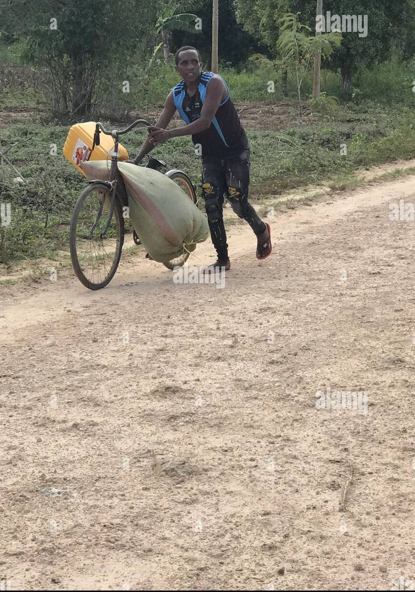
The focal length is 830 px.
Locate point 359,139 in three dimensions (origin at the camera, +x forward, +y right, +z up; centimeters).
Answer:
(1405, 256, 263)

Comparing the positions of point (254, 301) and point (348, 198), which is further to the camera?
point (348, 198)

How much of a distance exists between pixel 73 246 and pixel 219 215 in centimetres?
131

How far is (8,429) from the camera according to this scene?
12.9ft

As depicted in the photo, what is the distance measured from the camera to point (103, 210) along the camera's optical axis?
6.21 meters

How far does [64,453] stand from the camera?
367cm

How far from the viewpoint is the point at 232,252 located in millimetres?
7461

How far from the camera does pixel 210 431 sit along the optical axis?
388 cm

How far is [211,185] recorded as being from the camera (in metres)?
6.42

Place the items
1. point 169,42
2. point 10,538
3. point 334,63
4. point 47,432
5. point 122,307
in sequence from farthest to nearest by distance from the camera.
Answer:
point 169,42 → point 334,63 → point 122,307 → point 47,432 → point 10,538

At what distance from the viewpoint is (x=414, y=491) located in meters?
3.36

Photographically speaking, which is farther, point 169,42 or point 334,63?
point 169,42

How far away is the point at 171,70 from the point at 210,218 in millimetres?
22013

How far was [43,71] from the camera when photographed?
23.8 meters

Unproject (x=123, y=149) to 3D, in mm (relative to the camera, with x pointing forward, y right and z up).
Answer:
(6356, -644, 1125)

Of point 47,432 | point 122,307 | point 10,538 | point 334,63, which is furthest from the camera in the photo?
point 334,63

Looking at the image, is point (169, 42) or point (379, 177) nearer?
point (379, 177)

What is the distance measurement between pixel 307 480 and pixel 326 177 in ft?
27.0

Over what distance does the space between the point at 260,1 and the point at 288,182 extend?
50.5 ft

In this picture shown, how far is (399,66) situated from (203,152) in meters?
22.3

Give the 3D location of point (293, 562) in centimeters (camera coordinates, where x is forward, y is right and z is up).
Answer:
(290, 30, -93)

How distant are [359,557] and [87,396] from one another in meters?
1.82

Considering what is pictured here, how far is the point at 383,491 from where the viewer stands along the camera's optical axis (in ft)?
11.0
